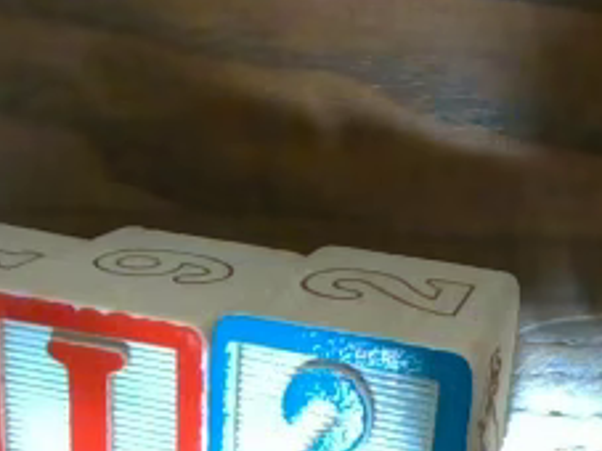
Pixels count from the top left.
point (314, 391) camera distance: 9.5 centimeters
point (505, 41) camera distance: 10.8 centimeters
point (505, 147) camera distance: 11.1 centimeters
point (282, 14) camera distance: 11.9 centimeters
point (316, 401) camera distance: 9.5 centimeters
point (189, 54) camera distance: 12.5 centimeters
